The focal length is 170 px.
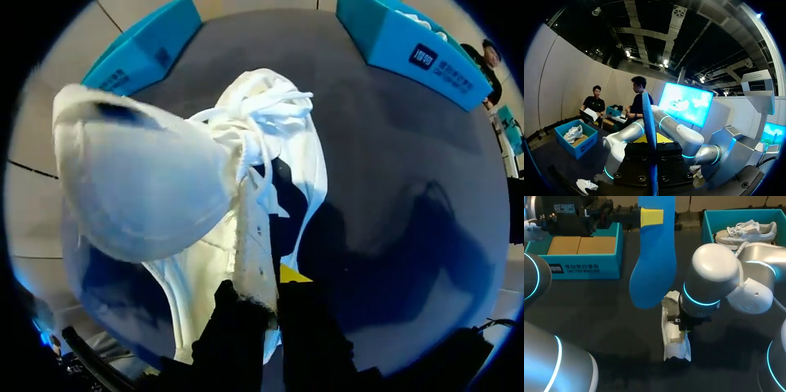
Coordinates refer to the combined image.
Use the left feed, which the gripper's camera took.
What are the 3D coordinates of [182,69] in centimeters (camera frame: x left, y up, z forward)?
(18.7, 27.4, 24.1)

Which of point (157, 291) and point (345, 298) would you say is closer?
point (345, 298)

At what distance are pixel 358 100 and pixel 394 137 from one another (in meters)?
0.075

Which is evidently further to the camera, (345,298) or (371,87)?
(371,87)

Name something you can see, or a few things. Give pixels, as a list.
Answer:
- laces [266, 109]
- shoe [164, 180]

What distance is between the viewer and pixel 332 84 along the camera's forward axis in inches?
8.07

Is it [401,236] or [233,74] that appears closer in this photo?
[401,236]

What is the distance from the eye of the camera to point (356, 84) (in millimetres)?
202

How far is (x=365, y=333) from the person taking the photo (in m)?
0.154

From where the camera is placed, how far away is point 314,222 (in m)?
0.183

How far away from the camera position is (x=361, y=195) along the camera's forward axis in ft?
0.594

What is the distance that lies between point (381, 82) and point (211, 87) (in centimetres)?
28.7

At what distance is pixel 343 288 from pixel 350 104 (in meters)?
0.240

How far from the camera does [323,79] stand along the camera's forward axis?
0.680 ft

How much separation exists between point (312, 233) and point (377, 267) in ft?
0.312

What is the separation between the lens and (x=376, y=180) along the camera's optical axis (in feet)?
0.596

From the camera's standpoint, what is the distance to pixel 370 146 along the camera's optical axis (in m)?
0.188

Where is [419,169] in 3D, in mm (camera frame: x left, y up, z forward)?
(-210, 45, 177)
